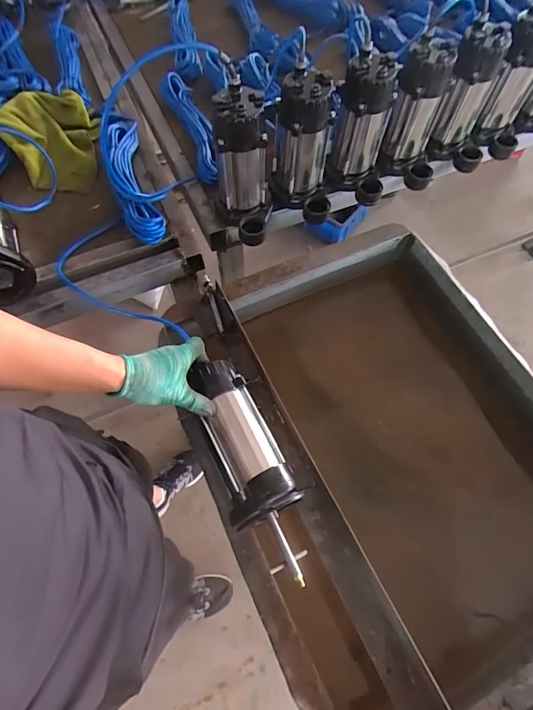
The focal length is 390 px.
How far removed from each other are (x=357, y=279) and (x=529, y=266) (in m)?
1.362

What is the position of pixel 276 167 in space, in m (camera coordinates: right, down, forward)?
(0.023, -0.414, 0.868)

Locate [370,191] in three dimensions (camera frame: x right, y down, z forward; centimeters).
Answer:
(23.1, -36.3, 87.5)

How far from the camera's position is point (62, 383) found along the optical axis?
0.468 meters

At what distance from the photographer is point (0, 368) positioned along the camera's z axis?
1.397ft

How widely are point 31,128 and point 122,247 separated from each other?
0.413 meters

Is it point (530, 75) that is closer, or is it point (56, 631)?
point (56, 631)

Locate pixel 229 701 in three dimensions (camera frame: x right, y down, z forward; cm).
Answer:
(-10.3, 97.6, 110.9)

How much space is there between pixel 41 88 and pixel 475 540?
1.415 metres

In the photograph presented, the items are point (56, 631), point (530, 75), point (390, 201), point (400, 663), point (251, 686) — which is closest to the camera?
point (56, 631)

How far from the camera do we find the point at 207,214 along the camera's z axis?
889 millimetres

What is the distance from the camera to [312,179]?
875 mm

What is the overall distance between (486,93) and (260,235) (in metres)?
0.579

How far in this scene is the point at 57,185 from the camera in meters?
0.895

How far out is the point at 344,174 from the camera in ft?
2.883

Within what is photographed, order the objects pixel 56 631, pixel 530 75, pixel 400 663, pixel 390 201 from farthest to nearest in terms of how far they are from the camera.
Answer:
pixel 390 201, pixel 530 75, pixel 400 663, pixel 56 631

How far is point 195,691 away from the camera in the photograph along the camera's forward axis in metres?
1.124

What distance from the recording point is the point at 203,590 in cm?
118.7

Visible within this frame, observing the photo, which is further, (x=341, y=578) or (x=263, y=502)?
(x=341, y=578)

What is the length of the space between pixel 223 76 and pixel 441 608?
4.202 feet

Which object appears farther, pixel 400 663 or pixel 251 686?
pixel 251 686

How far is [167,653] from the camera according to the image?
1192mm

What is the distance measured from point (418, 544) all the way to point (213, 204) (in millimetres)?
809
